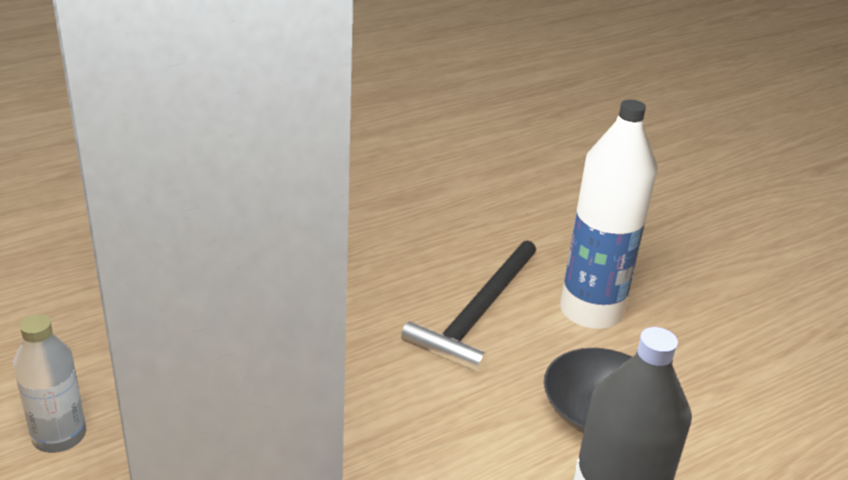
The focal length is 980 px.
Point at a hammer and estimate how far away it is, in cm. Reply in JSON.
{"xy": [469, 316], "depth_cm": 128.2}
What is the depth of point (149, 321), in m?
0.75
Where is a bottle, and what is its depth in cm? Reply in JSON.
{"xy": [609, 221], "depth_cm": 121.9}
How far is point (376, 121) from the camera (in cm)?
175.3
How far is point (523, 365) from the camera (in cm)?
124.7
